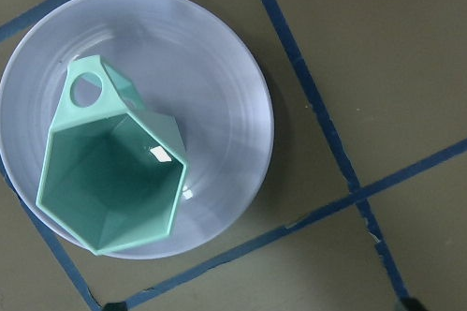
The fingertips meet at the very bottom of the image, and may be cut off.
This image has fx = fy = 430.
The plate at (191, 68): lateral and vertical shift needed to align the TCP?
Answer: 3.9 cm left / 10.2 cm up.
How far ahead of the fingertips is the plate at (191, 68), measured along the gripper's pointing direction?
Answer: Approx. 17.8 cm.
